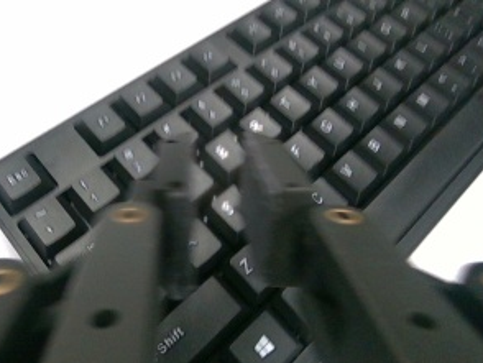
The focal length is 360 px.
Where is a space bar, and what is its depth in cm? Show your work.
Location: (398, 206)
Endpoints: (418, 153), (449, 180)
Size in the image = sqrt((449 - 418)^2 + (180 - 153)^2) = 41 px
Real size ≈ 1.6 cm
Depth = focal length * real size / size in the image = 360 * 1.6 / 41 = 14.0 cm
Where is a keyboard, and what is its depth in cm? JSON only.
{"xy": [388, 84], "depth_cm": 15.8}
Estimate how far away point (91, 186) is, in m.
0.127
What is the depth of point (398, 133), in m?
0.148
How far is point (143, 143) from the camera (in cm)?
13.9
